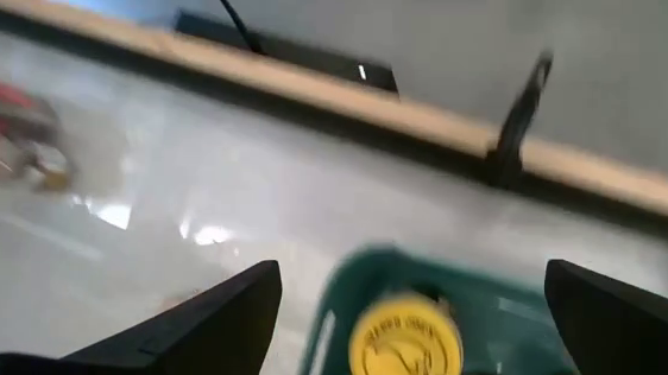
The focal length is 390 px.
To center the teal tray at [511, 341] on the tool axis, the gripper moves eight centimetres right and twelve centimetres down.
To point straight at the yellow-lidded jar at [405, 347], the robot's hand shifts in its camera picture down.
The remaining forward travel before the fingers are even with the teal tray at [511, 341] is twelve centimetres.
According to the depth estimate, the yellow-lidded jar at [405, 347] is seventeen centimetres from the camera.
